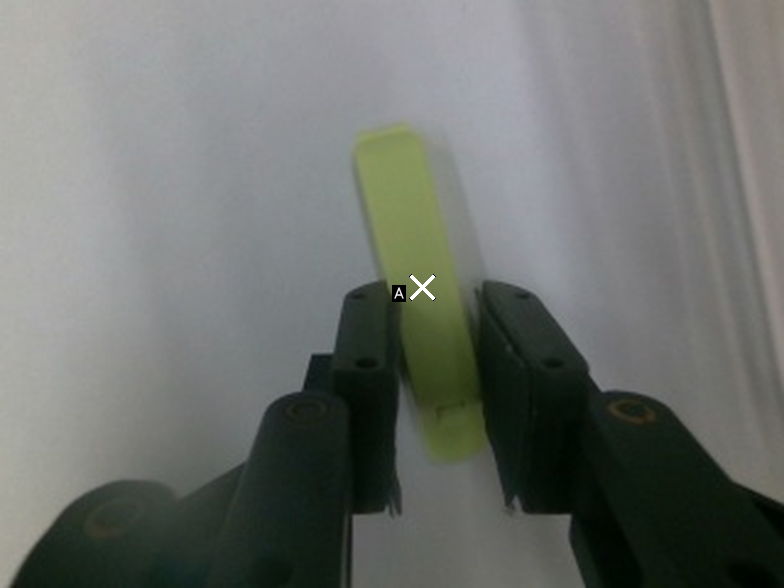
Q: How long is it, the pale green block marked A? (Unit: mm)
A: Around 65 mm
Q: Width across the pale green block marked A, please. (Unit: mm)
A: Around 11 mm
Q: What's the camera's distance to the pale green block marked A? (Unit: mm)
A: Around 92 mm
